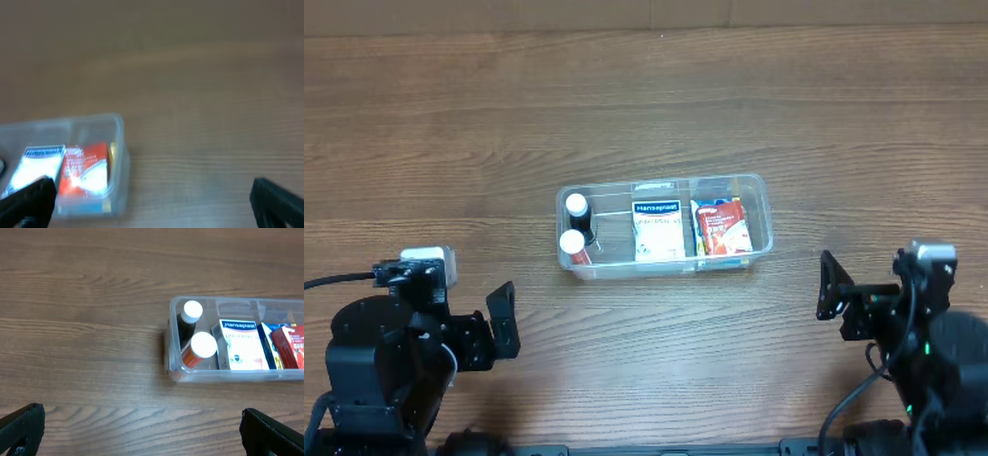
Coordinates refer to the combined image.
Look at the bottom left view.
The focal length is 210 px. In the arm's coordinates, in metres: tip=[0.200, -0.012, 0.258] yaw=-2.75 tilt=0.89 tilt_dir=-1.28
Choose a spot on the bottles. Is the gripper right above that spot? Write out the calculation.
Bottles: pixel (203, 345)
Spot straight below the gripper: (119, 429)
Offset right in the picture ≈ 0.097 m
Offset up in the picture ≈ 0.098 m
Picture right, in the arm's axes = (cos(yaw), sin(yaw)) = (cos(-2.75), sin(-2.75)) = (-0.924, -0.382)
Picture up, in the arm's axes = (-sin(yaw), cos(yaw)) = (0.382, -0.924)
Move = offset right · picture right + offset up · picture up = 0.097 · (-0.924, -0.382) + 0.098 · (0.382, -0.924) = (-0.052, -0.128) m
Target = tip + move = (0.200, -0.012) + (-0.052, -0.128) = (0.148, -0.140) m
Distance to move = √((-0.052)² + (-0.128)²) = 0.138 m
Lined up (within 0.02 m)? 0.138 ≥ 0.02, so no
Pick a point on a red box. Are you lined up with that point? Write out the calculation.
Red box: pixel (299, 347)
Spot straight below the gripper: (119, 429)
Offset right in the picture ≈ 0.312 m
Offset up in the picture ≈ 0.136 m
Picture right, in the arm's axes = (cos(yaw), sin(yaw)) = (cos(-2.75), sin(-2.75)) = (-0.924, -0.382)
Picture up, in the arm's axes = (-sin(yaw), cos(yaw)) = (0.382, -0.924)
Move = offset right · picture right + offset up · picture up = 0.312 · (-0.924, -0.382) + 0.136 · (0.382, -0.924) = (-0.236, -0.245) m
Target = tip + move = (0.200, -0.012) + (-0.236, -0.245) = (-0.036, -0.257) m
Distance to move = √((-0.236)² + (-0.245)²) = 0.340 m
Lined up (within 0.02 m)? 0.340 ≥ 0.02, so no
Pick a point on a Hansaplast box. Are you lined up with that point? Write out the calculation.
Hansaplast box: pixel (237, 343)
Spot straight below the gripper: (119, 429)
Offset right in the picture ≈ 0.206 m
Offset up in the picture ≈ 0.148 m
Picture right, in the arm's axes = (cos(yaw), sin(yaw)) = (cos(-2.75), sin(-2.75)) = (-0.924, -0.382)
Picture up, in the arm's axes = (-sin(yaw), cos(yaw)) = (0.382, -0.924)
Move = offset right · picture right + offset up · picture up = 0.206 · (-0.924, -0.382) + 0.148 · (0.382, -0.924) = (-0.134, -0.215) m
Target = tip + move = (0.200, -0.012) + (-0.134, -0.215) = (0.066, -0.227) m
Distance to move = √((-0.134)² + (-0.215)²) = 0.253 m
Lined up (within 0.02 m)? 0.253 ≥ 0.02, so no
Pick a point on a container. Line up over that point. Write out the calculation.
Container: pixel (255, 302)
Spot straight below the gripper: (119, 429)
Offset right in the picture ≈ 0.223 m
Offset up in the picture ≈ 0.203 m
Picture right, in the arm's axes = (cos(yaw), sin(yaw)) = (cos(-2.75), sin(-2.75)) = (-0.924, -0.382)
Picture up, in the arm's axes = (-sin(yaw), cos(yaw)) = (0.382, -0.924)
Move = offset right · picture right + offset up · picture up = 0.223 · (-0.924, -0.382) + 0.203 · (0.382, -0.924) = (-0.129, -0.273) m
Target = tip + move = (0.200, -0.012) + (-0.129, -0.273) = (0.071, -0.285) m
Distance to move = √((-0.129)² + (-0.273)²) = 0.302 m
Lined up before the move (within 0.02 m)? 0.302 ≥ 0.02, so no
